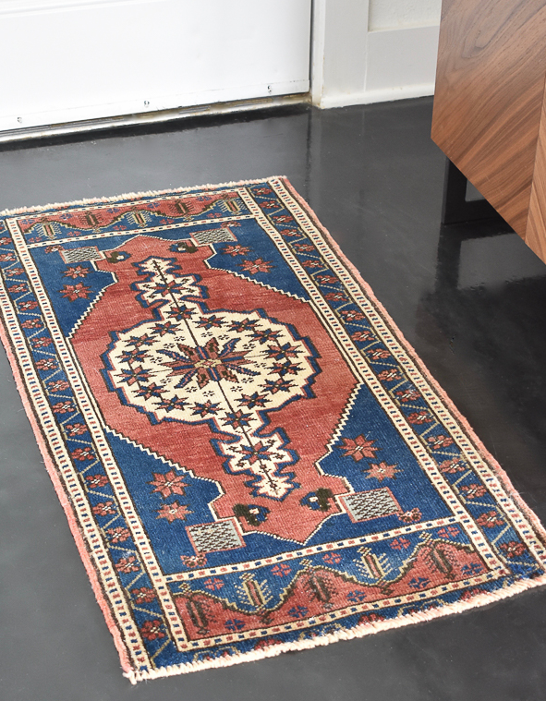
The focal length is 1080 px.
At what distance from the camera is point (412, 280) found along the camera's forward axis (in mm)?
2262

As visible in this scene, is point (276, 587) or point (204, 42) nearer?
point (276, 587)

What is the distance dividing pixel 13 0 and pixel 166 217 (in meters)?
0.67

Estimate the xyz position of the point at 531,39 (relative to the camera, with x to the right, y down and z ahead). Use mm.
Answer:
(441, -531, 1834)

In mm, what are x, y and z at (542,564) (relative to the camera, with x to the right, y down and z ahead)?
(405, 321, 1630)

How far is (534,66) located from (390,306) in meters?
0.57

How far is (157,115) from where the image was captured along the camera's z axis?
284cm

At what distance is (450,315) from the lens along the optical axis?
2.16 metres

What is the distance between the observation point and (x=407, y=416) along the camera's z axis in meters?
1.90

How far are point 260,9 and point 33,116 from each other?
2.12 ft

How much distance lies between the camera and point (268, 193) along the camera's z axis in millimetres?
2546

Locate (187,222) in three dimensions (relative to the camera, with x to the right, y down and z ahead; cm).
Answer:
(-19, -29, 244)

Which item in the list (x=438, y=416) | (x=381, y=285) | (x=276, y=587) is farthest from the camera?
(x=381, y=285)

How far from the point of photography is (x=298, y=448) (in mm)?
1836

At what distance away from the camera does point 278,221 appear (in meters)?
2.45

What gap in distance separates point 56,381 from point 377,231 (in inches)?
33.0

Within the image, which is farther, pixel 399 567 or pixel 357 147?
pixel 357 147

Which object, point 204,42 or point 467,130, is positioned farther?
point 204,42

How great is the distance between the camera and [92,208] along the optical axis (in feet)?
8.13

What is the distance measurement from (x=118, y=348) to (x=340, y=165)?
34.9 inches

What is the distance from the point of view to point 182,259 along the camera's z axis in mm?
2317

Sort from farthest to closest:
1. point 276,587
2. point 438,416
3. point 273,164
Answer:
point 273,164
point 438,416
point 276,587

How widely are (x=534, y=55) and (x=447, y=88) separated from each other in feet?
1.17
